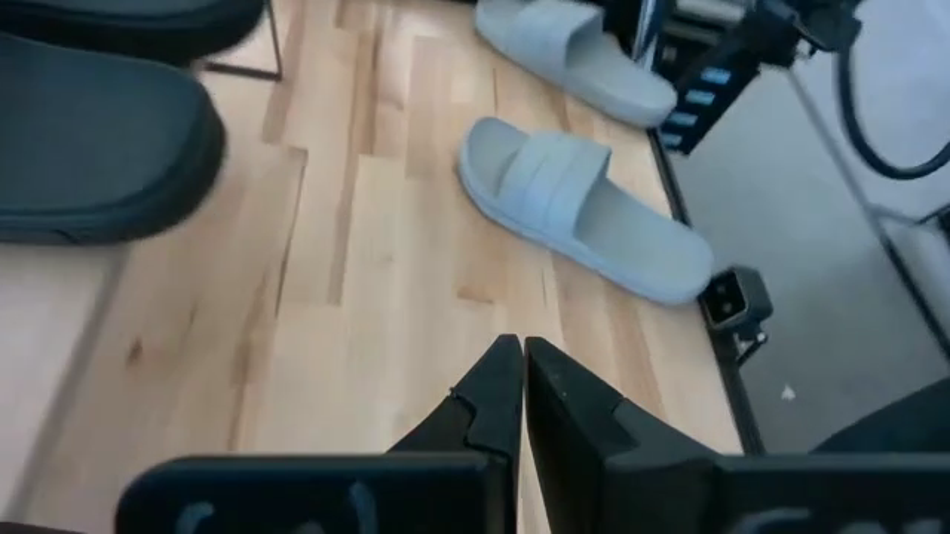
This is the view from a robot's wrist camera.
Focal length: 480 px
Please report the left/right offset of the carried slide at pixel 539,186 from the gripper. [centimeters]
4.0 cm to the right.
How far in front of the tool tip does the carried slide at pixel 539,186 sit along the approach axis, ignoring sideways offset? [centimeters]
31.2 cm.
